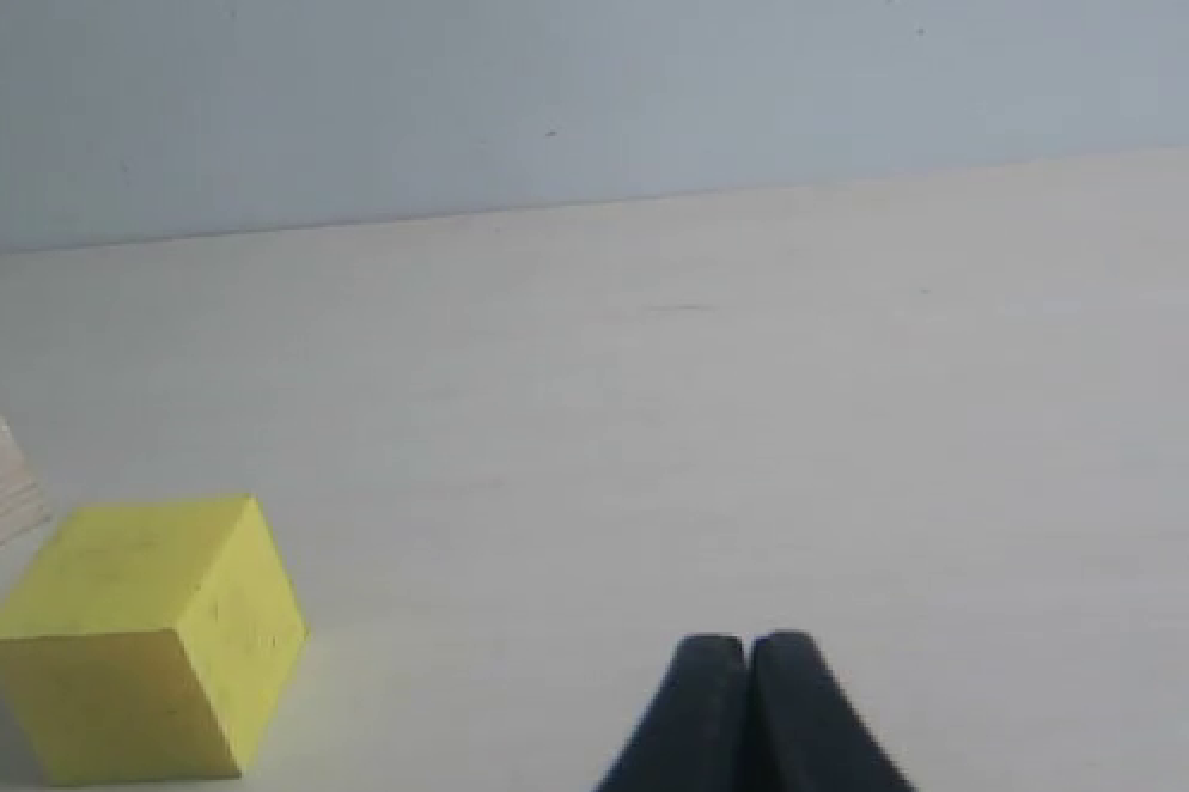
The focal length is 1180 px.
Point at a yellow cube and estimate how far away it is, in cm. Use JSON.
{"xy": [139, 654], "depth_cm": 32.4}
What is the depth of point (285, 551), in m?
0.439
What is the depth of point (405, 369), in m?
0.542
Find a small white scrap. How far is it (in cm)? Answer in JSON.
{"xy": [5, 489], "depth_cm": 45.7}
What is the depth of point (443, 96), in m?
0.653
